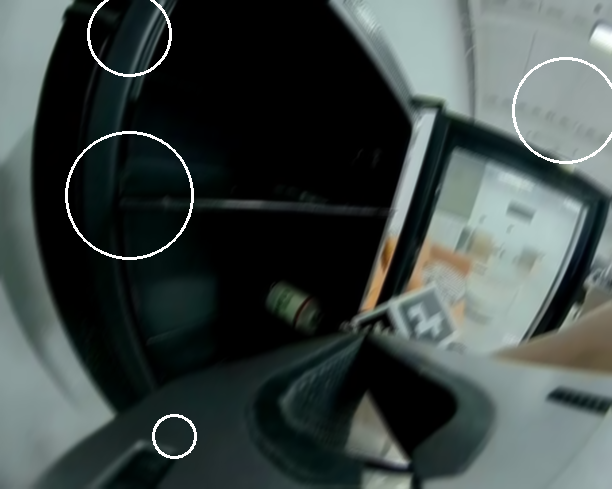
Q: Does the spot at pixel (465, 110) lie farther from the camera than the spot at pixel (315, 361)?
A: Yes
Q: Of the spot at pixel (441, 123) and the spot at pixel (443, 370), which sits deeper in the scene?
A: The farther one is the spot at pixel (441, 123).
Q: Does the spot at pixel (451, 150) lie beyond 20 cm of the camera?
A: Yes
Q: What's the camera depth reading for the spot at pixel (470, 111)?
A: Estimated at 221.8 cm.
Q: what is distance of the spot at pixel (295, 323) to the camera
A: Estimated at 37.8 cm.
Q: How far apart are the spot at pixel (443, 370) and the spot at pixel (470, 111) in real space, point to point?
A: Roughly 401.4 cm in a straight line.
